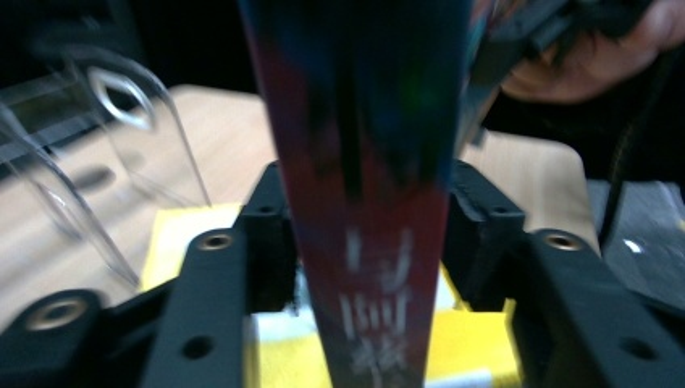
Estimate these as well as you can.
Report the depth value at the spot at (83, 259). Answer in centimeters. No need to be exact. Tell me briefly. The distance between the lens and the spot at (83, 259) is 31 cm.
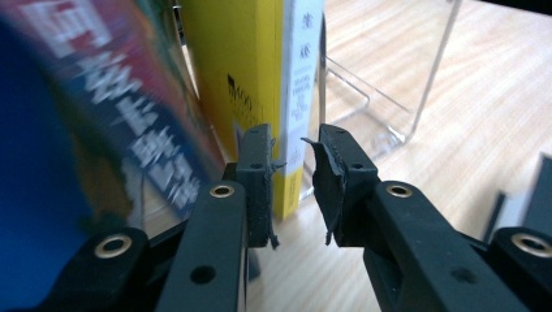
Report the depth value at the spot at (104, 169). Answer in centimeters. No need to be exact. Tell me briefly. The distance between the lens and the spot at (104, 169) is 15 cm.
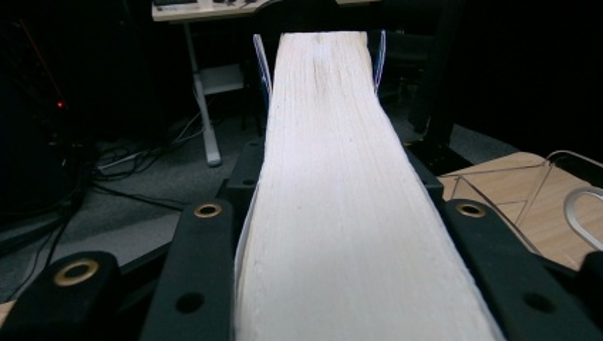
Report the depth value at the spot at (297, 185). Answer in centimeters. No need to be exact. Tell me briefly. The distance between the lens and the spot at (297, 185) is 8 cm.
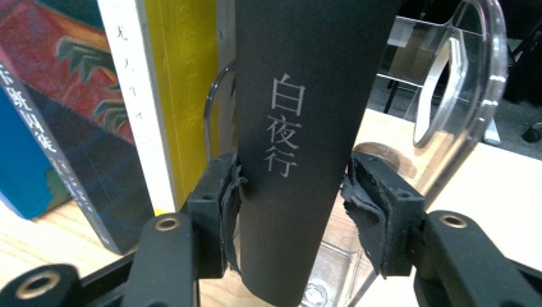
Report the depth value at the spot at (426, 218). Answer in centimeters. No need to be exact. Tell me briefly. The distance between the lens and the spot at (426, 218) is 7 cm.
